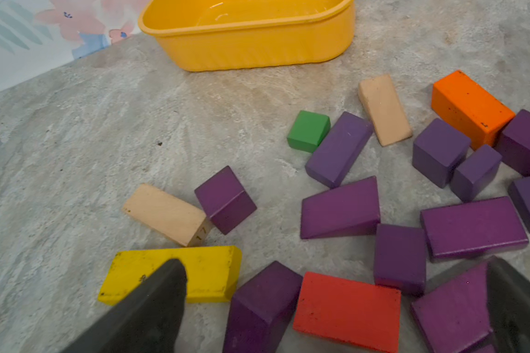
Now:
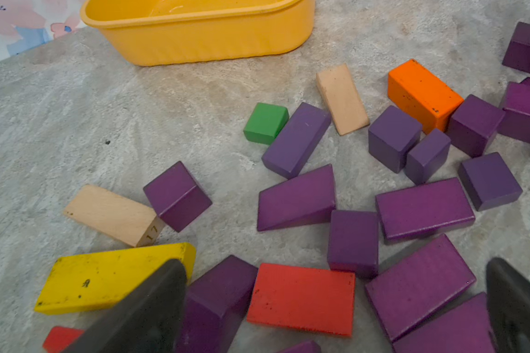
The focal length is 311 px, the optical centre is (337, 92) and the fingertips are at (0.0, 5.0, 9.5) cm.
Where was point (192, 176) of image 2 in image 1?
[239, 180]
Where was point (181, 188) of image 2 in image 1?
[229, 192]
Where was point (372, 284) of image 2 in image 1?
[418, 302]
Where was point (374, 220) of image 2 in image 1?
[420, 236]
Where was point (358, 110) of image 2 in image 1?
[400, 121]
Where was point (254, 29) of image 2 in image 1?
[297, 38]
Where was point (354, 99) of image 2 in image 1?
[396, 110]
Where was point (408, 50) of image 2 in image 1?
[452, 60]
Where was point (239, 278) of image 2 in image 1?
[285, 285]
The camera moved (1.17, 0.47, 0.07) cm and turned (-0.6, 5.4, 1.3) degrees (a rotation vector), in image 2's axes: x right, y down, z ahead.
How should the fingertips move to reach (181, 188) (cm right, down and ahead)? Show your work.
Same point in image 1: (229, 192)
Lens distortion: small
Without the rotation = (229, 192) rotated by (0.6, -5.4, -1.3) degrees = (198, 195)
Parallax in x = 198 − 181 = 17 px
Pixels from centre = 198 − 337 = -139 px
Depth = (focal length × move right − pixels from centre × move ahead) ÷ parallax = (311 × 1.17 − (-139) × 0.07) ÷ 17 = (363.87 − (-9.73)) ÷ 17 = 373.6 ÷ 17 = 22.0 cm
Right of the camera ≈ -11.0 cm
Down from the camera ≈ 6.3 cm
Offset = (right, down, depth) − fingertips = (-11.0, 6.3, 22.0) − (0.0, 5.0, 9.5) = (-11.0, 1.3, 12.5) cm
Would closing now pinch that exact spot? no
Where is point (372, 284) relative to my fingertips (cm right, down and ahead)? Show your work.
Same point in image 1: (418, 302)
Lens distortion: small
Without the rotation = (418, 302) rotated by (0.6, -5.4, -1.3) degrees = (391, 292)
Parallax in x = 391 − 372 = 19 px
Pixels from centre = 391 − 337 = 54 px
Depth = (focal length × move right − pixels from centre × move ahead) ÷ parallax = (311 × 1.17 − 54 × 0.07) ÷ 19 = (363.87 − 3.78) ÷ 19 = 360.09 ÷ 19 = 19.0 cm
Right of the camera ≈ 2.1 cm
Down from the camera ≈ 11.0 cm
Offset = (right, down, depth) − fingertips = (2.1, 11.0, 19.0) − (0.0, 5.0, 9.5) = (2.1, 6.0, 9.5) cm
Would closing now pinch that exact spot? no
